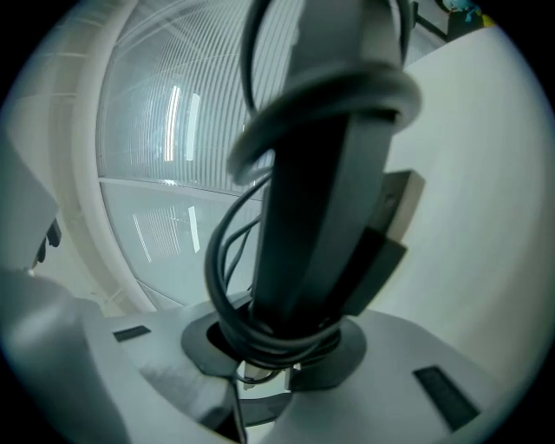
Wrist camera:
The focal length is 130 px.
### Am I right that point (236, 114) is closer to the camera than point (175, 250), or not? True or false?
true

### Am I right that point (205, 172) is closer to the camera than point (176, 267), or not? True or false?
true

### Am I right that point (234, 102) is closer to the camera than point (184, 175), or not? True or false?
true

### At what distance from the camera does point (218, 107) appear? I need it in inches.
13.0 in

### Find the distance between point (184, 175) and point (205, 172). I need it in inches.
4.1 in

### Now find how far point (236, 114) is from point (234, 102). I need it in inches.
1.6 in

